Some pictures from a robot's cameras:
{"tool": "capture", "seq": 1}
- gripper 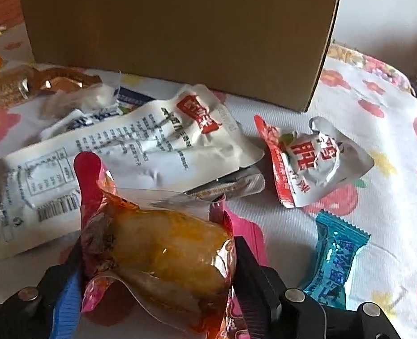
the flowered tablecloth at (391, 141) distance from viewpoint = 22.7 centimeters
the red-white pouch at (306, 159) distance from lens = 17.7 centimeters
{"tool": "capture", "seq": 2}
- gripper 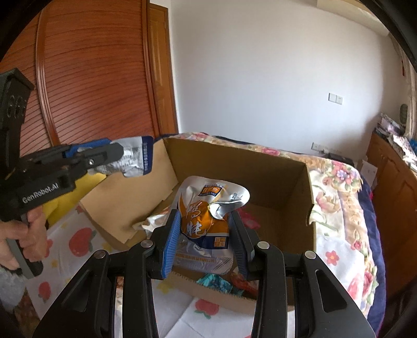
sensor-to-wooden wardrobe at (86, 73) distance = 50.1 centimeters
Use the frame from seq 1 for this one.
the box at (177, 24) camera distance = 19.8 centimeters
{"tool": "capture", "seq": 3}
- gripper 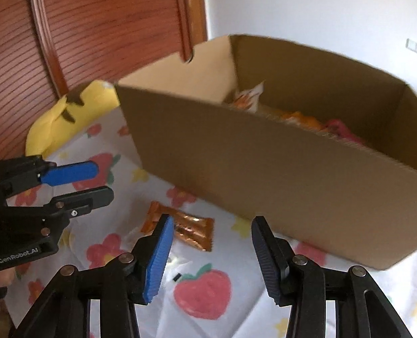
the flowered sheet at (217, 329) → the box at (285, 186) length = 12.3 centimeters
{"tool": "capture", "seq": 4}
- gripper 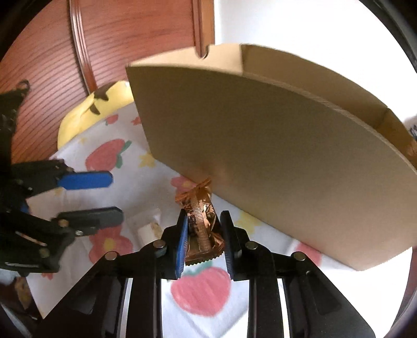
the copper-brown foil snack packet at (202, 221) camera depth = 10.4 centimeters
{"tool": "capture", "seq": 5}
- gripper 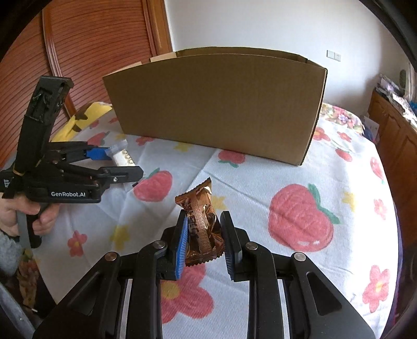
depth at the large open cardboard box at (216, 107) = 16.3 centimeters
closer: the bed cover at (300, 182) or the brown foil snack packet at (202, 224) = the brown foil snack packet
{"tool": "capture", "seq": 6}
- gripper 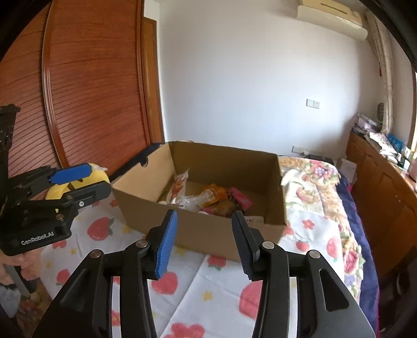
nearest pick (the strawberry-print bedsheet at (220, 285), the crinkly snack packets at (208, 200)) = the strawberry-print bedsheet
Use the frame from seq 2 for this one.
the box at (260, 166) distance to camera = 27.7 centimeters
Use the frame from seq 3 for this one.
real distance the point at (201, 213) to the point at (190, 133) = 9.1 centimeters
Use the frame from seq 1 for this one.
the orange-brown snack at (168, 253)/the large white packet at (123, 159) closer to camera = the orange-brown snack
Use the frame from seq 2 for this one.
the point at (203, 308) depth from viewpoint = 16.4 centimeters
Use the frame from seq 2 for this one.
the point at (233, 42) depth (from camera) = 125.6 centimeters
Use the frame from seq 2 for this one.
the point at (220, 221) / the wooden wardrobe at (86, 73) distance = 86.6 centimeters
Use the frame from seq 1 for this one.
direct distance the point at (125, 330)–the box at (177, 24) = 21.1 centimeters
